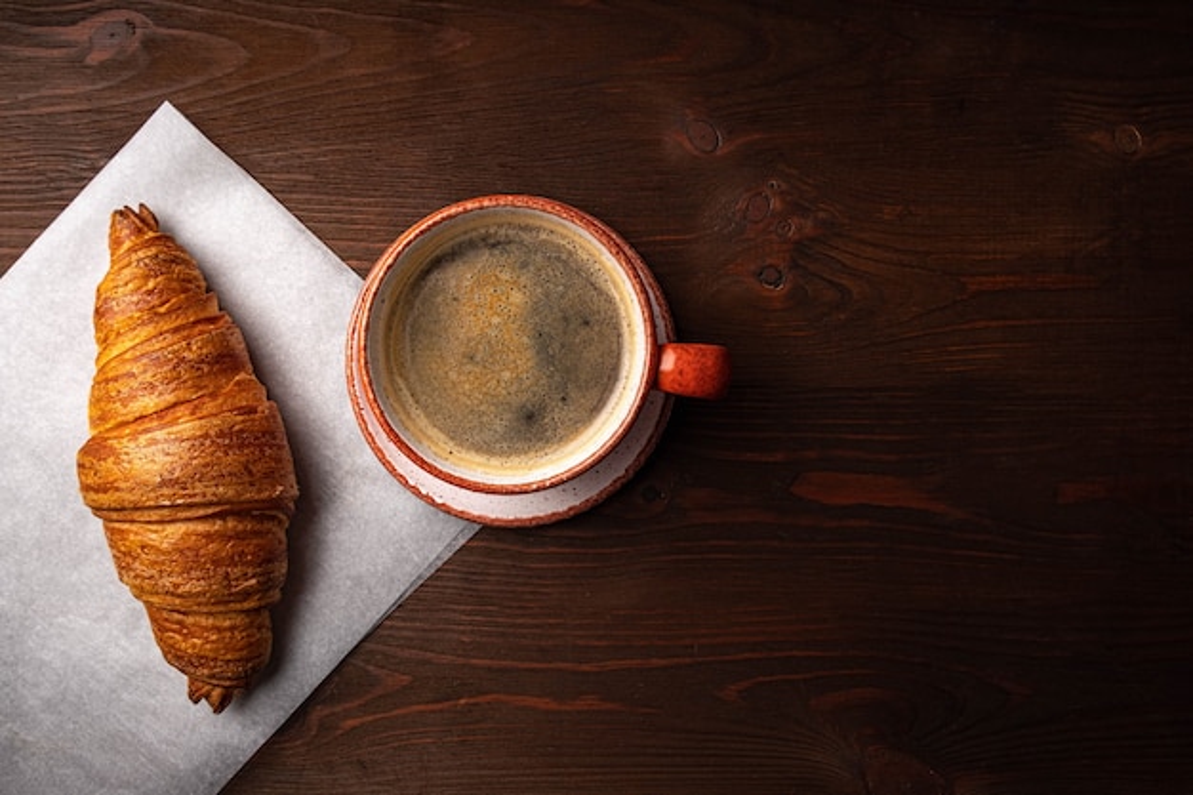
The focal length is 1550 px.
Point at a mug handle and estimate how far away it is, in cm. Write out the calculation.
Location: (694, 370)
Endpoints: (660, 366), (728, 374)
Apparent span = √((728 − 660)² + (374 − 366)²) = 68 px
True span ≈ 2.0 cm
Depth = focal length × true span ÷ apparent span = 1550 × 2.0 ÷ 68 = 45.6 cm
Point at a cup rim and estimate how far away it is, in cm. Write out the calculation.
Location: (639, 319)
Endpoints: (361, 361), (650, 315)
Apparent span = √((650 − 361)² + (361 − 315)²) = 293 px
True span ≈ 9.0 cm
Depth = focal length × true span ÷ apparent span = 1550 × 9.0 ÷ 293 = 47.6 cm
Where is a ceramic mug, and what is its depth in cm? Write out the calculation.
Location: (511, 355)
Endpoints: (351, 378), (721, 347)
Apparent span = √((721 − 351)² + (378 − 347)²) = 371 px
True span ≈ 11.7 cm
Depth = focal length × true span ÷ apparent span = 1550 × 11.7 ÷ 371 = 48.9 cm
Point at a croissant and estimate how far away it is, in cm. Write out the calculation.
Location: (183, 464)
Endpoints: (141, 204), (229, 700)
Apparent span = √((229 − 141)² + (700 − 204)²) = 504 px
True span ≈ 15.7 cm
Depth = focal length × true span ÷ apparent span = 1550 × 15.7 ÷ 504 = 48.3 cm
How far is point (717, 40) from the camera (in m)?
0.523
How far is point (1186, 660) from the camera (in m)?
0.527
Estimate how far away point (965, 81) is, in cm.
52.6
